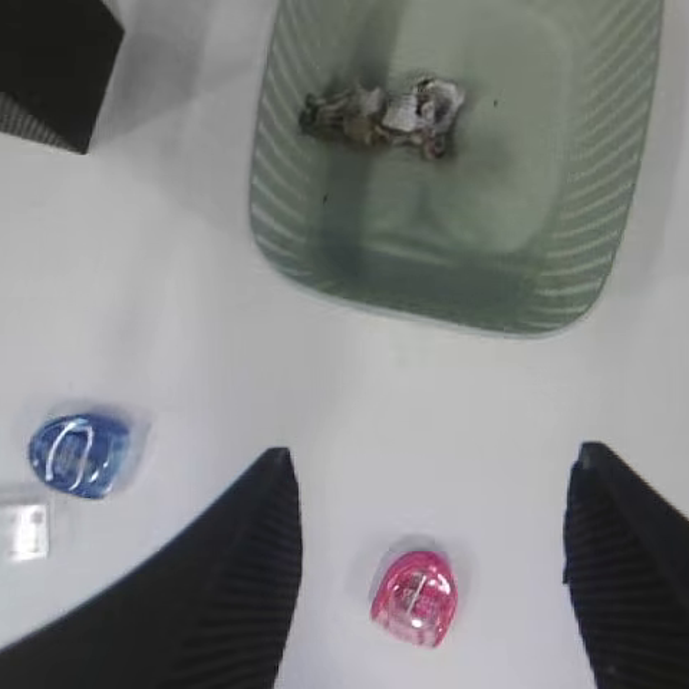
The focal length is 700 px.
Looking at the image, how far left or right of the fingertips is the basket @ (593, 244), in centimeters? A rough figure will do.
Approximately 7 centimeters to the right.

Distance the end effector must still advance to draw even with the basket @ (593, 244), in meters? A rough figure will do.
Approx. 0.19 meters.

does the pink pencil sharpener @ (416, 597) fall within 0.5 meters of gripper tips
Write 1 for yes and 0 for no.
1

